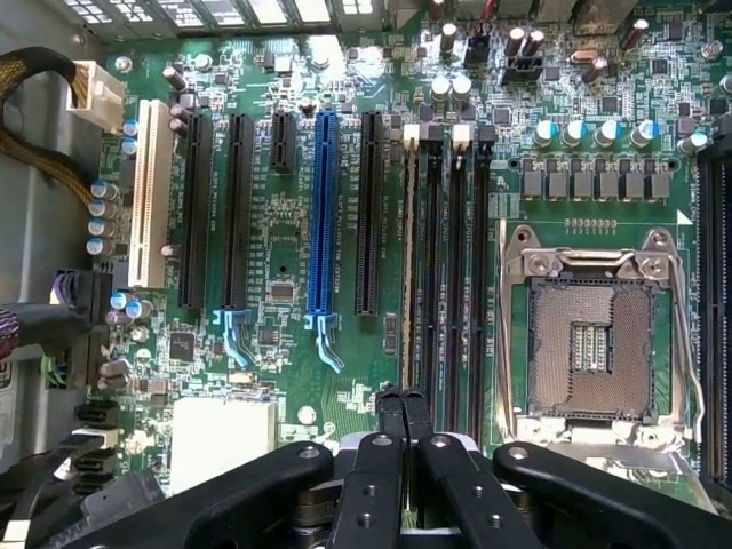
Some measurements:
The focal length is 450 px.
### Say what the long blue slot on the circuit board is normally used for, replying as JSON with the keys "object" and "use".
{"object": "long blue slot", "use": "plugging an expansion card, such as a graphics card, into the computer"}

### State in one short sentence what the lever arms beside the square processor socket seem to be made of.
The lever arms seem to be made of metal.

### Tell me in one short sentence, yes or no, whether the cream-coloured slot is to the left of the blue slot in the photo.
Yes, the cream-coloured slot is to the left of the blue one.

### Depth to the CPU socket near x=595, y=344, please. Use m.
0.189

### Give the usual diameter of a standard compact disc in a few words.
About 12 centimetres.

